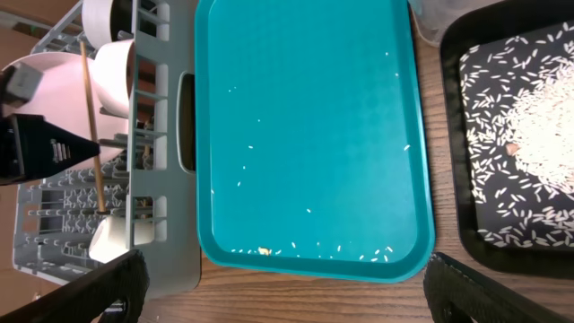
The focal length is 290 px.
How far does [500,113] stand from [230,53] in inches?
13.09

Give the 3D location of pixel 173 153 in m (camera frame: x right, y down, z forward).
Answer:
(-0.155, -0.009, 0.407)

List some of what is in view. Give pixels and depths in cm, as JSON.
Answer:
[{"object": "black tray", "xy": [489, 228], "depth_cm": 22.7}]

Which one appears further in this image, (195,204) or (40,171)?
(195,204)

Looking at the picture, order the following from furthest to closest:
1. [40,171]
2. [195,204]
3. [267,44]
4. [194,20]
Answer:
[194,20] → [195,204] → [267,44] → [40,171]

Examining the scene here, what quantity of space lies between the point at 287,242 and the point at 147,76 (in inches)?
11.44

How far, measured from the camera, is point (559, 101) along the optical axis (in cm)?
21.0

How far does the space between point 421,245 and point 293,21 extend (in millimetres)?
286

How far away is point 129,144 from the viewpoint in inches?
14.43

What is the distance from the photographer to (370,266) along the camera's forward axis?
0.896ft

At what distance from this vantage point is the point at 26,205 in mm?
634

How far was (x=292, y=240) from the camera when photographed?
1.081ft

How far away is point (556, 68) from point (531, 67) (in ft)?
0.046

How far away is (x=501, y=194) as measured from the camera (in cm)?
22.4

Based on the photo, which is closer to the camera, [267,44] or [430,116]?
[430,116]

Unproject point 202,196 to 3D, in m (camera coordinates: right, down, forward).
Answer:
(-0.115, 0.051, 0.408)

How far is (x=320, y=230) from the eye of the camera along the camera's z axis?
31.0 centimetres

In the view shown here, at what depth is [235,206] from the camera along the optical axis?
0.384m
